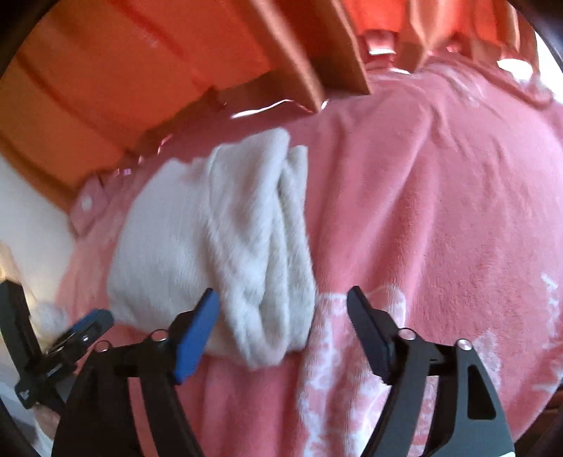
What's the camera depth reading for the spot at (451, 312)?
12.7 cm
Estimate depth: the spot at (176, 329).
7.6 cm
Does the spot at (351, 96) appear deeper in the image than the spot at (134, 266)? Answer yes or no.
Yes
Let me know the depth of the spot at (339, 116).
28.4 cm
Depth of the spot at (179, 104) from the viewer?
40.8 cm
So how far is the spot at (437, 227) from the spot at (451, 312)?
7.8 cm
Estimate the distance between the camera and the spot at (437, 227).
16.3 cm
